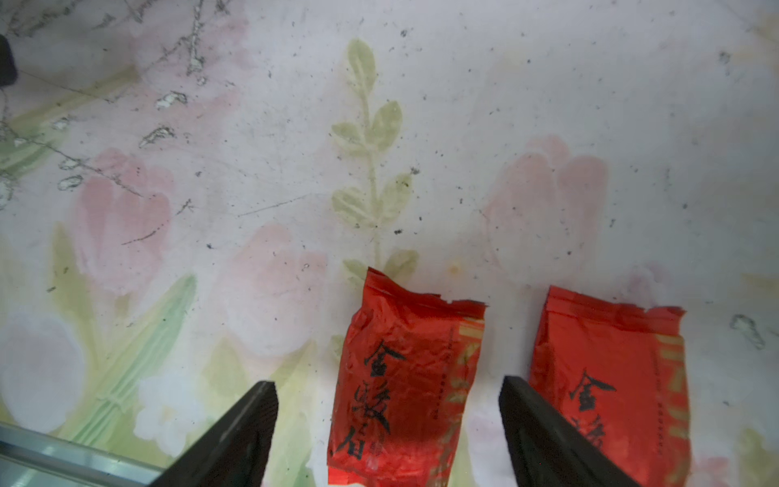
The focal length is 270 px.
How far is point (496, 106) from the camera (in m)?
0.13
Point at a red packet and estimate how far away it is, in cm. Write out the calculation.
Position in the image: (412, 343)
Opposite edges: (338, 373), (464, 405)
Apparent size = √((464 − 338)² + (405 − 373)²) = 130 px
Real size ≈ 5.5 cm
Depth = focal length × real size ÷ apparent size = 270 × 5.5 ÷ 130 = 11.4 cm
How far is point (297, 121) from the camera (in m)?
0.14
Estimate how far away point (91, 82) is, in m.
0.15
